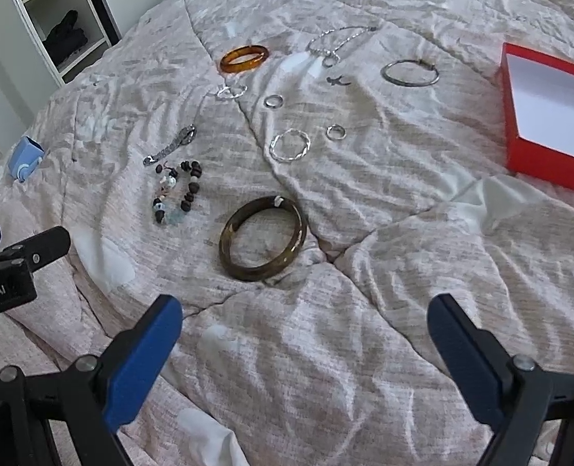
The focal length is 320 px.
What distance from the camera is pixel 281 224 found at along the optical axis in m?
0.255

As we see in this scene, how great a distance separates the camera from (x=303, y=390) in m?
0.174

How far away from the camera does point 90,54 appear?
1071 mm

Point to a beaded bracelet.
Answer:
(178,192)

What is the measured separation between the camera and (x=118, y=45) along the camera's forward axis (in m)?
0.765

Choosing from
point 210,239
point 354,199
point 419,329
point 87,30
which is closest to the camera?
point 419,329

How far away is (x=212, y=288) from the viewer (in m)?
0.237

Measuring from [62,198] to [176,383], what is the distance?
0.304m

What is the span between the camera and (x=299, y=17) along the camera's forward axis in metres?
0.477

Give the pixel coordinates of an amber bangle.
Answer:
(243, 58)

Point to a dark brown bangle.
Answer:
(263,238)

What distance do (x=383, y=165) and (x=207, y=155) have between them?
18.2 cm

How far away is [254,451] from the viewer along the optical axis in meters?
0.178

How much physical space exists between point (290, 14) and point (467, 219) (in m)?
0.514

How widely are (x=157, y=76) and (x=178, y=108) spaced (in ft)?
0.420

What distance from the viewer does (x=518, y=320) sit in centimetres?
15.9

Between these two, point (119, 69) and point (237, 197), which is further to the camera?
point (119, 69)

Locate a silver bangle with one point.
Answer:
(409, 72)

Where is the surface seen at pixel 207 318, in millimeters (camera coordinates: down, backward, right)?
(63, -220, -58)

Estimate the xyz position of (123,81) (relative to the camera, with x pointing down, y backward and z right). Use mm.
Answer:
(-270, -476, -307)

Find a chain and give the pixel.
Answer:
[336, 40]

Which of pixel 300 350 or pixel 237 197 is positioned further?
pixel 237 197
